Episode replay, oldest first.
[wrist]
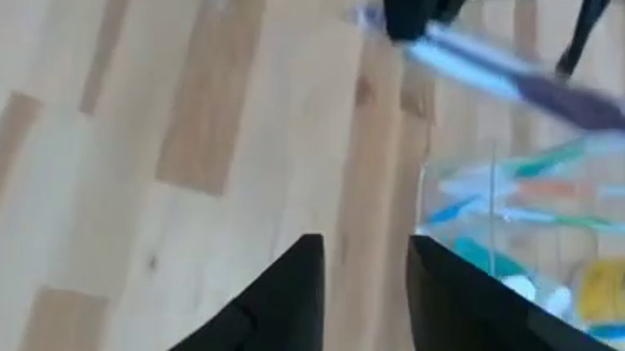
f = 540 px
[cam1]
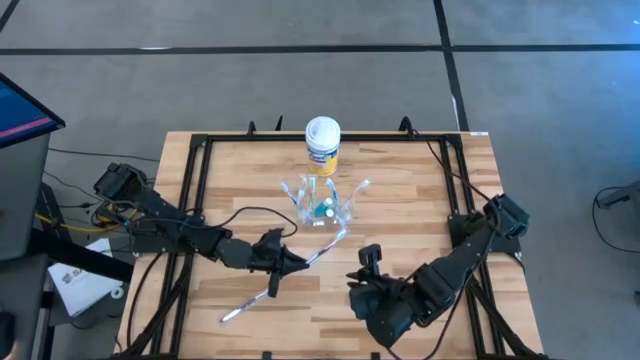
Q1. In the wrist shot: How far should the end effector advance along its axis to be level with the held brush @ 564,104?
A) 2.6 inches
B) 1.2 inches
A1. A

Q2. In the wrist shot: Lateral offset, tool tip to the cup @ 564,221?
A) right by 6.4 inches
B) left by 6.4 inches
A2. A

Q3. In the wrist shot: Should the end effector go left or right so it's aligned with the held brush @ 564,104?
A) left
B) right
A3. B

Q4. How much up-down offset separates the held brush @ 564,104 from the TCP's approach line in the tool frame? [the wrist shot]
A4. Up by 0.6 inches.

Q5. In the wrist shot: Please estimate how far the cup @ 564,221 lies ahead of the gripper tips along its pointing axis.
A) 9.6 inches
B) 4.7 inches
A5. A

